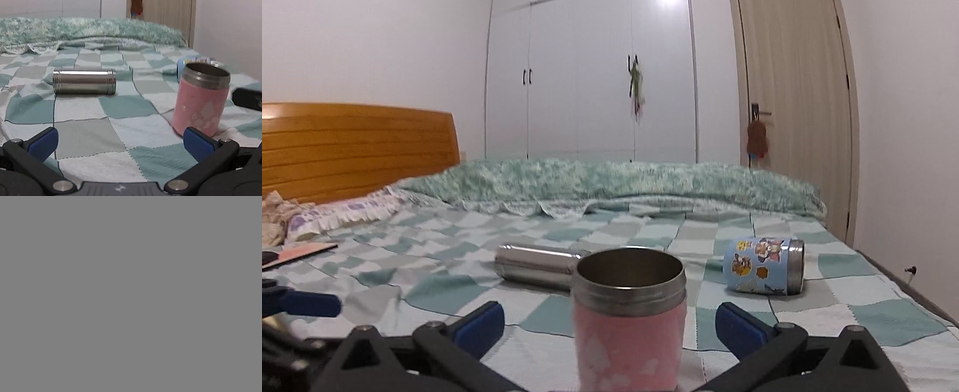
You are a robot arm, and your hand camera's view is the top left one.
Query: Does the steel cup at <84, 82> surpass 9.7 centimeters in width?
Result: no
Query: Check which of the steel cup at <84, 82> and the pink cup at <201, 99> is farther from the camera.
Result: the steel cup
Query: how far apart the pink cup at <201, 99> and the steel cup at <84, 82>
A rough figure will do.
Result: 28 centimeters
